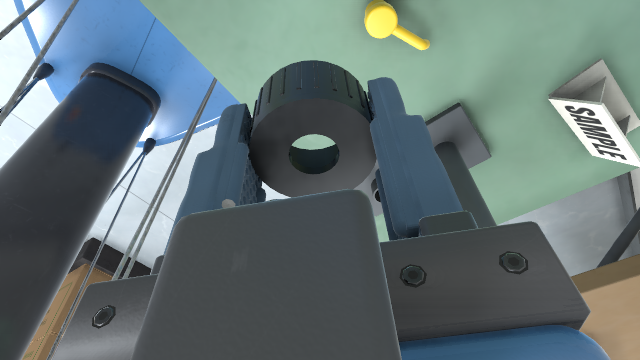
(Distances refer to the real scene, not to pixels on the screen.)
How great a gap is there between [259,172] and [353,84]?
49 mm

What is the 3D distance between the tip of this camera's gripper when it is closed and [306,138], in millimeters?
311

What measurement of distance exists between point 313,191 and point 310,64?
5.0 cm

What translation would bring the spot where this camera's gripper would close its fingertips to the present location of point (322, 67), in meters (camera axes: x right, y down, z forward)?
(0.004, -0.018, -0.015)

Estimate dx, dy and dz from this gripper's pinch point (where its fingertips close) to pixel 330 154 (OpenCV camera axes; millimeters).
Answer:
(8, 13, 12)

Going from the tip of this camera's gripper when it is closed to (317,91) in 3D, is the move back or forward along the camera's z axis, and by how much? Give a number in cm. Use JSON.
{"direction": "back", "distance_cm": 3.0}

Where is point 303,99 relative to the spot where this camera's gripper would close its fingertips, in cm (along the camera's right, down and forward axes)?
(-0.2, -0.2, -3.3)

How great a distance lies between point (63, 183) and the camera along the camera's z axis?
24.88 inches

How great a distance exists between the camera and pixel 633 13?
0.377 meters

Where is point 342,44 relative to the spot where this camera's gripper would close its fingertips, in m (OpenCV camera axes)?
(0.026, -0.116, 0.231)

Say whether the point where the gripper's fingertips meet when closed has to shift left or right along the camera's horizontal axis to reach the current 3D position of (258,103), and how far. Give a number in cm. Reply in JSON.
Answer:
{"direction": "left", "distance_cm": 2.0}

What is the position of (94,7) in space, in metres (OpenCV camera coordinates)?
(-0.479, -0.366, 0.791)

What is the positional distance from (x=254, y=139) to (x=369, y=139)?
0.136ft

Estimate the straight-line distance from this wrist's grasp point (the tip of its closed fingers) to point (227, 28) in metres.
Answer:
0.265

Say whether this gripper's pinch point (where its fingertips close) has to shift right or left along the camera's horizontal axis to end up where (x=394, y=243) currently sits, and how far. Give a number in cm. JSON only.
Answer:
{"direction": "right", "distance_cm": 1.8}

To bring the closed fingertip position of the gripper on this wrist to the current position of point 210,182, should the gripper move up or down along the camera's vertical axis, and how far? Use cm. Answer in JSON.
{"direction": "down", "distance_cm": 2.6}

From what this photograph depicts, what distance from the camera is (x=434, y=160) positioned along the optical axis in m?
0.104

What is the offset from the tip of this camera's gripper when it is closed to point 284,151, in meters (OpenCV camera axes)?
(-0.010, 0.015, -0.019)

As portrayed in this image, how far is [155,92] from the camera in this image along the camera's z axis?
924mm

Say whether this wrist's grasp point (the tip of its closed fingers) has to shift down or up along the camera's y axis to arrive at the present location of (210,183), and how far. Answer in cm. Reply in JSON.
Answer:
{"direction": "down", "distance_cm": 2.6}
